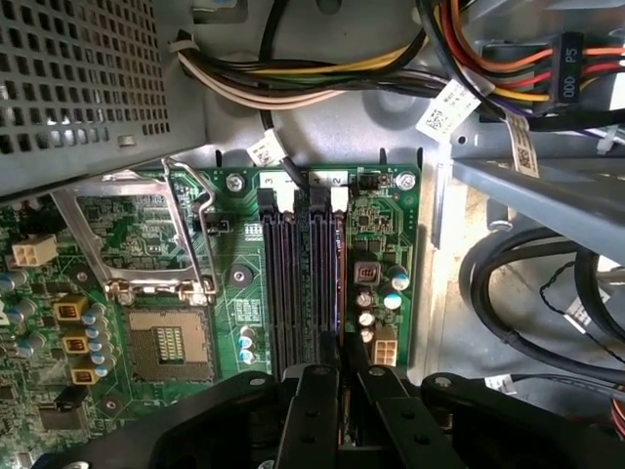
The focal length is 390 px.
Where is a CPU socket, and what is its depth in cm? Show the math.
Position in the image: (167, 346)
Edge pixels: (130, 345), (210, 345)
Apparent span = 210 - 130 = 80 px
Actual span: about 4.0 cm
Distance = focal length * actual span / apparent span = 390 * 4.0 / 80 = 19.5 cm
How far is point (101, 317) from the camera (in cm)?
18.5
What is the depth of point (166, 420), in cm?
8.9
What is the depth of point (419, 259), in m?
0.184
